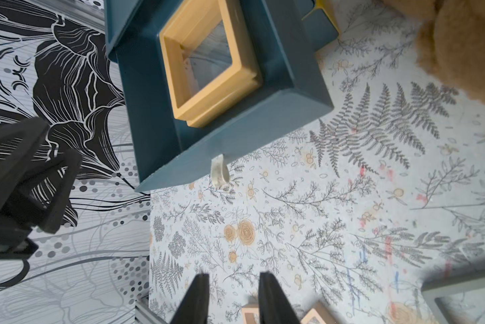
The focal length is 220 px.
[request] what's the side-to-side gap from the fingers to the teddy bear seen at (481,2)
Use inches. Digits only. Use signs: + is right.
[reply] 6.3
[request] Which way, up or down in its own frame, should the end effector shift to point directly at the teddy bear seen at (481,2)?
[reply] up
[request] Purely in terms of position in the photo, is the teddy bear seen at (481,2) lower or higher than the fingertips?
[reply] higher
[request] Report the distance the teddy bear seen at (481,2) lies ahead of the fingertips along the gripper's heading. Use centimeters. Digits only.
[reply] 10.9
